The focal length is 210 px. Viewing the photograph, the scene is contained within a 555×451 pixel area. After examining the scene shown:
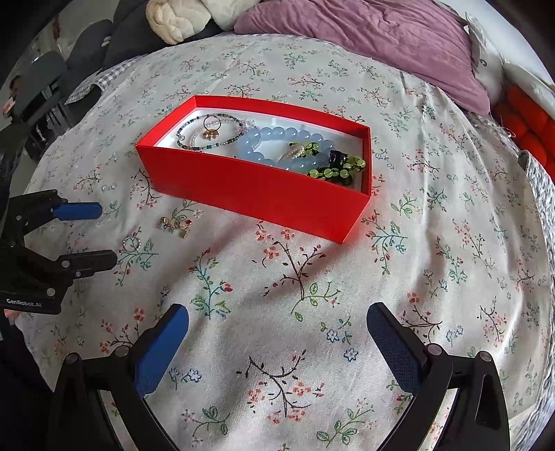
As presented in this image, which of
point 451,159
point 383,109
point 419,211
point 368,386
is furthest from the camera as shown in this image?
point 383,109

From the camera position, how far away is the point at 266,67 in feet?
0.930

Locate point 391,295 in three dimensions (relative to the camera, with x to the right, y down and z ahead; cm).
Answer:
(8.8, 4.0, 14.7)

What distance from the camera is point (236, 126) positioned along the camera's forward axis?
0.574ft

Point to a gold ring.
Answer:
(211, 125)

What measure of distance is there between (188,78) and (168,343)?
430 mm

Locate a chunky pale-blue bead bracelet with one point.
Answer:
(267, 138)

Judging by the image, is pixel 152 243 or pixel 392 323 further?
pixel 152 243

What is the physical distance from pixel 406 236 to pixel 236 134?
0.178 metres

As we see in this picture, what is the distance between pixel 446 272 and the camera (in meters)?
0.149

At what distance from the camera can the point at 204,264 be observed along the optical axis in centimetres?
15.2

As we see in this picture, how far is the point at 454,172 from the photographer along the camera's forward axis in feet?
0.689

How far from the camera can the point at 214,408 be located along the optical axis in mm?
103

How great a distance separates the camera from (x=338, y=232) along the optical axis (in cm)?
15.6

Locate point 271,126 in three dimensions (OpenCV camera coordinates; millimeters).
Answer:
(-6, -108, 175)

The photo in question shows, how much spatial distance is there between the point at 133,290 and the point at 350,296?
16.8cm

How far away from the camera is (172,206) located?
17.8 centimetres

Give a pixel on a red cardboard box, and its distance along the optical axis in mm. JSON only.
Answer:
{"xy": [263, 194], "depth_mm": 145}

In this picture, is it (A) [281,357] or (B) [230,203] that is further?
(B) [230,203]

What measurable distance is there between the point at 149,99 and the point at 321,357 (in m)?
0.449
